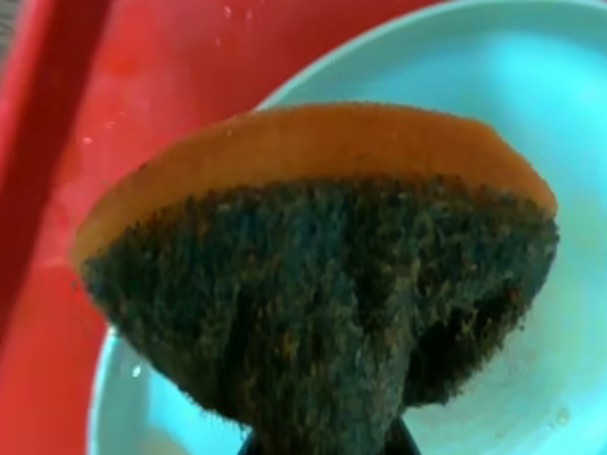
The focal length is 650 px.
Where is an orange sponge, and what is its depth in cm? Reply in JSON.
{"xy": [323, 265], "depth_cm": 6.5}
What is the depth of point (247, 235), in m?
0.063
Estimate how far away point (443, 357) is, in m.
0.076
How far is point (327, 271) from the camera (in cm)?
6.5
